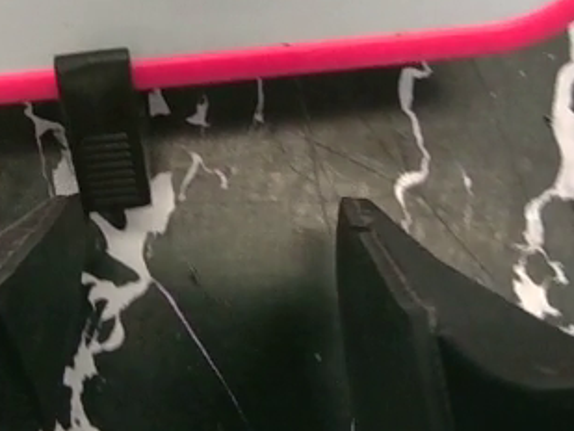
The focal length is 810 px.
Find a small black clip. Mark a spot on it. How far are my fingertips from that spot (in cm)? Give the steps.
Where the fingertips would meet: pixel (205, 217), depth ≈ 14.9 cm
Small black clip: pixel (101, 114), depth ≈ 14.7 cm
Ahead = object depth - fingertip depth = 14.7 - 14.9 = -0.2 cm
Right of the fingertips ≈ -1.9 cm
Down from the fingertips ≈ -1.9 cm
Total distance = √(ahead² + right² + down²) = √((-0.2)² + (-1.9)² + (-1.9)²) = 2.7 cm
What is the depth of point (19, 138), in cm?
18.0
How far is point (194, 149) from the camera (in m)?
0.180
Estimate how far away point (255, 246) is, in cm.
17.6
